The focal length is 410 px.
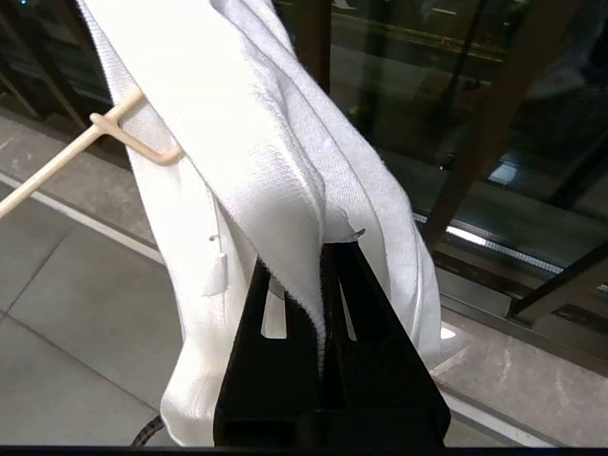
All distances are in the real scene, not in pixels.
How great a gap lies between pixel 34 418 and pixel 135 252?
1.207 ft

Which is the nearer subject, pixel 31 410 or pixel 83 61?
pixel 83 61

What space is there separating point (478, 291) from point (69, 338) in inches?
30.38

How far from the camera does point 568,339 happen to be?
0.454m

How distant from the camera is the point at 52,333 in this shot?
0.821 meters

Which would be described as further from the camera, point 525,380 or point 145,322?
point 145,322

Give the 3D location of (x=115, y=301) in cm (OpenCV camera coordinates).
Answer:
(-39.7, 15.4, 84.2)

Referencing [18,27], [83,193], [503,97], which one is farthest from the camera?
[83,193]

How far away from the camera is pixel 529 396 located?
0.478m

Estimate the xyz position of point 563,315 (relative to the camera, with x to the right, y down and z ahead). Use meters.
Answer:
(0.280, 0.095, 0.470)

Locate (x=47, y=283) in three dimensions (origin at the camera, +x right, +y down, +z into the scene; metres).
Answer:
(-0.565, 0.122, 0.866)

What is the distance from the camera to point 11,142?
27.82 inches

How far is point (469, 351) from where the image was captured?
502mm

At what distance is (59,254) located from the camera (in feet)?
2.919

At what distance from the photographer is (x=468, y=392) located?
0.485 metres

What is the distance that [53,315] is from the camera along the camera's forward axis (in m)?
0.836

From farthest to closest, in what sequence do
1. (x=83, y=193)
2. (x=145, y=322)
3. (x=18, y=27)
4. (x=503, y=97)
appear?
(x=145, y=322) → (x=83, y=193) → (x=18, y=27) → (x=503, y=97)

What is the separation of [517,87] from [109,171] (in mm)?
600

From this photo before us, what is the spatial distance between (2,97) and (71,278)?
15.30 inches

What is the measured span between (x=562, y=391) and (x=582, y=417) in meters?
0.029

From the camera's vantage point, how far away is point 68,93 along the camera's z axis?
1.748 feet

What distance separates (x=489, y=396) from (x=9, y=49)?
2.459 ft

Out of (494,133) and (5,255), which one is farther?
(5,255)
